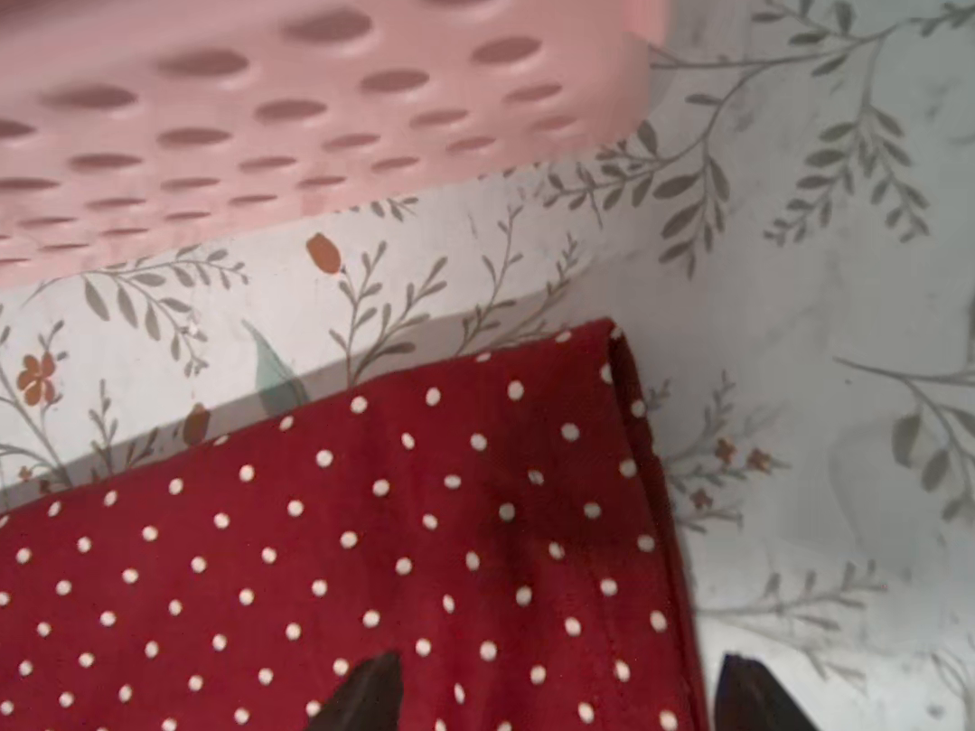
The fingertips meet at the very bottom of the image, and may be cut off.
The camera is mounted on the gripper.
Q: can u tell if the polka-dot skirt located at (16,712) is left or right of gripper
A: Easy: left.
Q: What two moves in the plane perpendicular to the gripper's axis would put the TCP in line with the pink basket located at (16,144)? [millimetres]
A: The gripper should go 68mm left and 76mm up.
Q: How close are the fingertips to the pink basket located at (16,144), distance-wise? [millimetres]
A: My estimate: 103mm.
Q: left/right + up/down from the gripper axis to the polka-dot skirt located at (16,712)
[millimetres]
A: The gripper should go 142mm left and 59mm down.
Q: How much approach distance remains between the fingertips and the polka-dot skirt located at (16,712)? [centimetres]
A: 3.6cm along the approach axis.
